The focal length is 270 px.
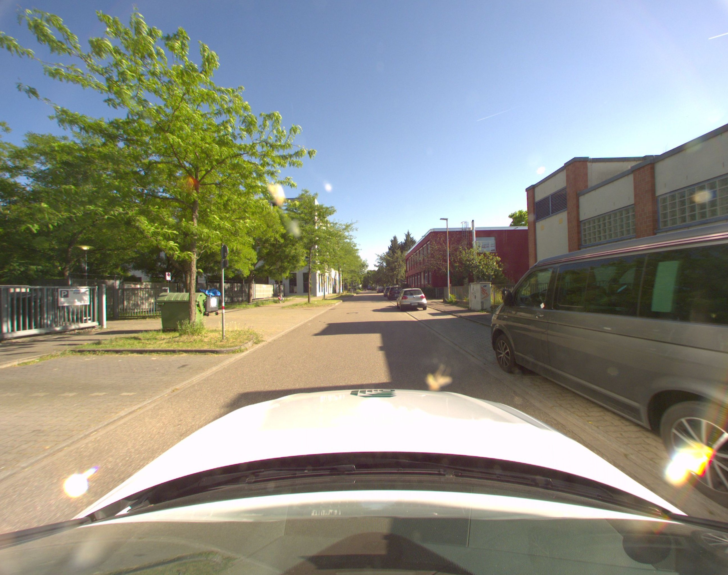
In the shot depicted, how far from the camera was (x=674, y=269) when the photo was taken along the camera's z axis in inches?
85.6

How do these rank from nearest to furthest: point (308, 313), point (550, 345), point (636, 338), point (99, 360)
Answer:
1. point (636, 338)
2. point (550, 345)
3. point (99, 360)
4. point (308, 313)

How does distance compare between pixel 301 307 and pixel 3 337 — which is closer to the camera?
pixel 3 337

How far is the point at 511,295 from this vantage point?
4.57 m

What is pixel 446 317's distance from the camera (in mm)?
13238

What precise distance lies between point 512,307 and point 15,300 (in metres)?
13.7

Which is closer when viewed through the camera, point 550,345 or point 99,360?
point 550,345

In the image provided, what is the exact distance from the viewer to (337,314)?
54.7 feet

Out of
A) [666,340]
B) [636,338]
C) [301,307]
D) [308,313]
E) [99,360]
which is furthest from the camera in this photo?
[301,307]

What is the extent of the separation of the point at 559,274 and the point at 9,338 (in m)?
14.1

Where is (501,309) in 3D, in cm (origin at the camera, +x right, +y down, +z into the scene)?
(238, 42, 489)

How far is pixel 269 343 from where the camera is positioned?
26.9ft

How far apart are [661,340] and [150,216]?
39.2 feet

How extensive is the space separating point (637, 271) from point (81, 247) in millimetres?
24721

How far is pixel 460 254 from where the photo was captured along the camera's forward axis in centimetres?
2931

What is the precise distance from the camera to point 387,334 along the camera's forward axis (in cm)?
885

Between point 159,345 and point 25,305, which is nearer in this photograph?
point 159,345

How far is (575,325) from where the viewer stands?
317 cm

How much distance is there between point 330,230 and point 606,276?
69.5 feet

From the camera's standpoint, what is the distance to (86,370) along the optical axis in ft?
17.9

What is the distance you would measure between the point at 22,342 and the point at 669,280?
1356cm

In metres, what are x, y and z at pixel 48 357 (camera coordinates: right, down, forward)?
(-7.48, 1.65, 6.35)

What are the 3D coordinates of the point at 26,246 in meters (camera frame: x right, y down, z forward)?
(-20.24, -2.31, 16.11)
